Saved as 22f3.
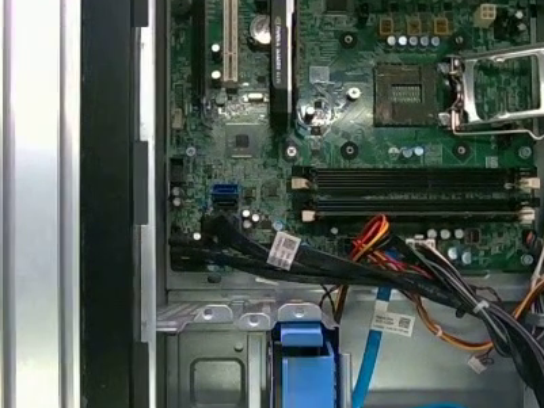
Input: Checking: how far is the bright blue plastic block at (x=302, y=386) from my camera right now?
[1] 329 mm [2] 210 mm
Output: [2]
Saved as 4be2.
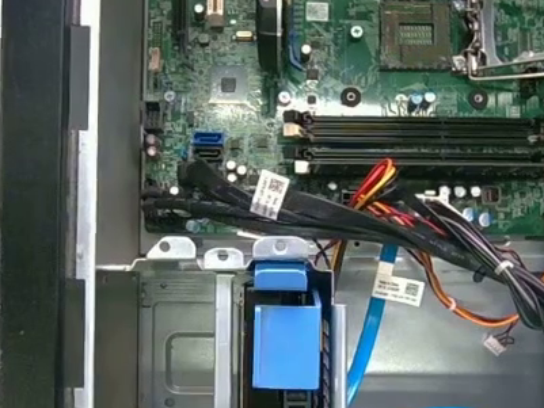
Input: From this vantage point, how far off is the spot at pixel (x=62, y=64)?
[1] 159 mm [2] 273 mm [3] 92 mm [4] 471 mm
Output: [1]
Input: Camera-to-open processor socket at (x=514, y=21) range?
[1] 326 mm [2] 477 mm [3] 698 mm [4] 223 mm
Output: [1]
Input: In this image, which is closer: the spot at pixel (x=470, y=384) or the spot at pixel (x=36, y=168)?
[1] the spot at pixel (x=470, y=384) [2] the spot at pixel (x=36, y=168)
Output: [2]
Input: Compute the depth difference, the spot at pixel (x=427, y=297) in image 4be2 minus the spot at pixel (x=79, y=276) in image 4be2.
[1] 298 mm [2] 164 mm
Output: [2]
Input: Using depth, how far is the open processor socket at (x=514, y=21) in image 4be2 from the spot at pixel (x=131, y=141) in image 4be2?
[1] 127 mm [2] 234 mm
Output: [2]
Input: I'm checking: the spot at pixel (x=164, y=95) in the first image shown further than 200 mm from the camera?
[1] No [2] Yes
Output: [2]
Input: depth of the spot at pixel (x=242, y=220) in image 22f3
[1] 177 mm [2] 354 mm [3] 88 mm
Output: [2]
